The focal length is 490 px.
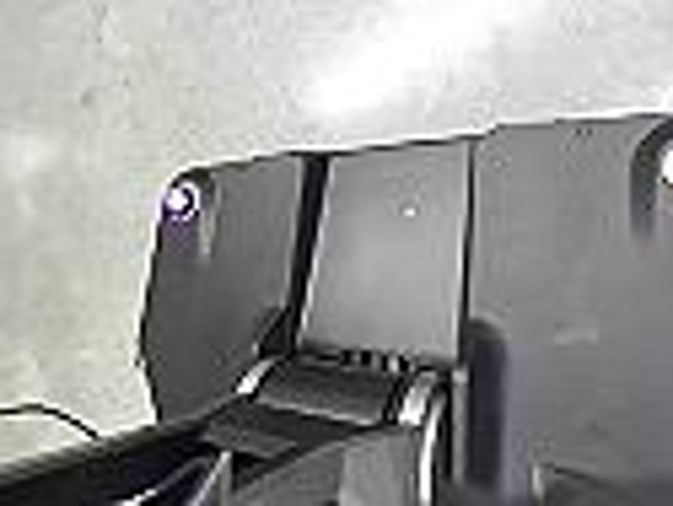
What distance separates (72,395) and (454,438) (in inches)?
42.26

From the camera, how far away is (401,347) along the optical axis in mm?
499

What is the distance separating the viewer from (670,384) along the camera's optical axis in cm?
37.7

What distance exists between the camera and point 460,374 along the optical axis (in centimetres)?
39.6

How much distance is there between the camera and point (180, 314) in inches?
23.89

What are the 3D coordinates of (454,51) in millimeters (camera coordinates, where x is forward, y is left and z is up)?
(784, -188, 323)

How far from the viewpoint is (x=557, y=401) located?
402 mm

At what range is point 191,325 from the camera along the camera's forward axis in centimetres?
59.4

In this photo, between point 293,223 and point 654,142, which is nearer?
point 654,142

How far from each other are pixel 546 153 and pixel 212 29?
2.766 ft

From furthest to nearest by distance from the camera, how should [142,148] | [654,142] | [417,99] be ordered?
[142,148]
[417,99]
[654,142]

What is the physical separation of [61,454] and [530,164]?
0.425 m

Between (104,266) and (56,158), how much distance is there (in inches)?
14.75

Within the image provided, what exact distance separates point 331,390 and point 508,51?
0.600 metres

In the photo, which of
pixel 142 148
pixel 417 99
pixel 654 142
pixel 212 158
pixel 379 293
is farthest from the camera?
pixel 142 148

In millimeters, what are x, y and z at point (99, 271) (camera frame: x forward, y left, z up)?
(1141, 566, -45)

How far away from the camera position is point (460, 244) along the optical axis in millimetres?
499

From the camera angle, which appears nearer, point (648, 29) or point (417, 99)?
point (648, 29)

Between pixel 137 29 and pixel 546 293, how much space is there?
3.762 ft

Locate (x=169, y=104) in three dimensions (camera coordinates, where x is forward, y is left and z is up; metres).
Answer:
(1.079, 0.376, 0.334)

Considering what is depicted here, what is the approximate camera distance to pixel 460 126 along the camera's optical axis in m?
0.767

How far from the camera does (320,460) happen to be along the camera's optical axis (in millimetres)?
288

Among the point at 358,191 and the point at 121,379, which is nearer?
the point at 358,191
